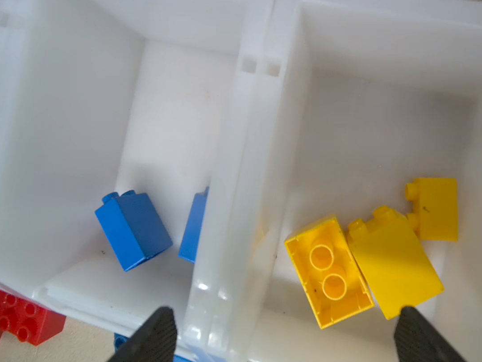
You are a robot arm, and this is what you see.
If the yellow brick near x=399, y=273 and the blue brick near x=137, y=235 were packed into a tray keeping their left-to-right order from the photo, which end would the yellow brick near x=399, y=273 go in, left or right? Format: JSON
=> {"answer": "right"}
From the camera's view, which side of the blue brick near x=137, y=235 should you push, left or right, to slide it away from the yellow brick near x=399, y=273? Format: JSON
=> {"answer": "right"}
